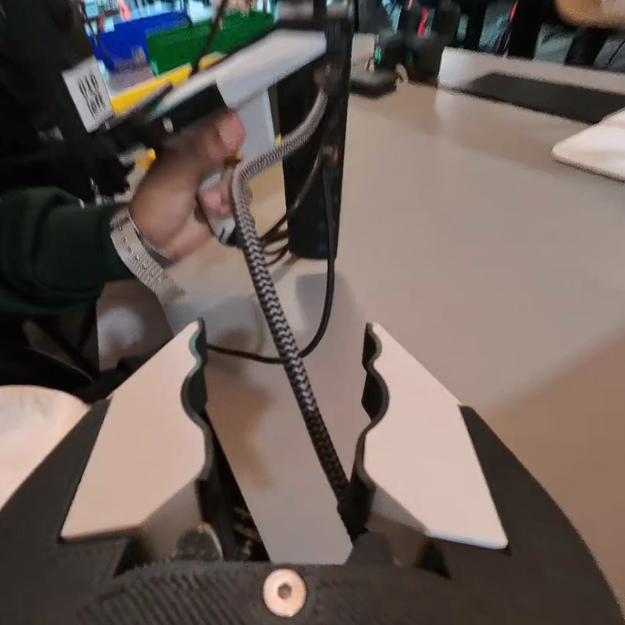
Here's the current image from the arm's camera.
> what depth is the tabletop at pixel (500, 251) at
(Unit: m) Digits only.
0.349
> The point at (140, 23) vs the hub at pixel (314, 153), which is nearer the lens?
hub at pixel (314, 153)
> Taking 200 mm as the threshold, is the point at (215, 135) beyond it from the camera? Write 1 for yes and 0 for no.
1
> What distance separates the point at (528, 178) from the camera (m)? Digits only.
0.436
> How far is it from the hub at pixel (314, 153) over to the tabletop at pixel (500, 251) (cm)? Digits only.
20.3
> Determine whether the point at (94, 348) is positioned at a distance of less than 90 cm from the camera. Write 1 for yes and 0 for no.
0
